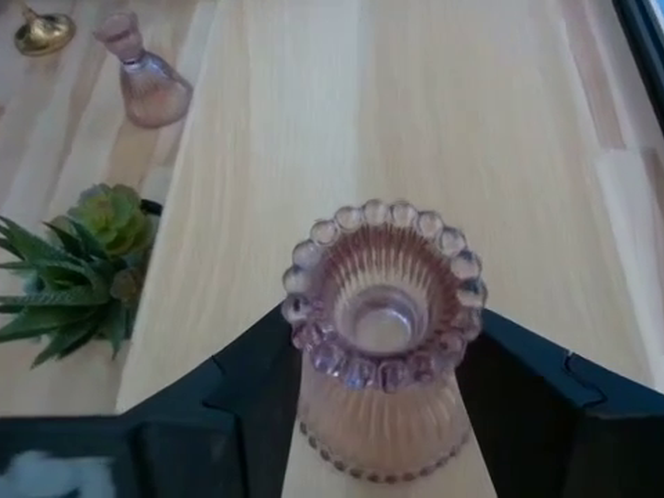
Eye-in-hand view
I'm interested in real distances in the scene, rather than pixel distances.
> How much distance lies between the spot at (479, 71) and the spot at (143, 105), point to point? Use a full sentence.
The 3D distance between the spot at (479, 71) and the spot at (143, 105) comes to 12.9 in.
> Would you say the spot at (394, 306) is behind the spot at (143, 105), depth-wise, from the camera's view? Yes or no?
No
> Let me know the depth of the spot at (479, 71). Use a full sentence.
Seen from the camera, the spot at (479, 71) lies at a depth of 8.9 in.
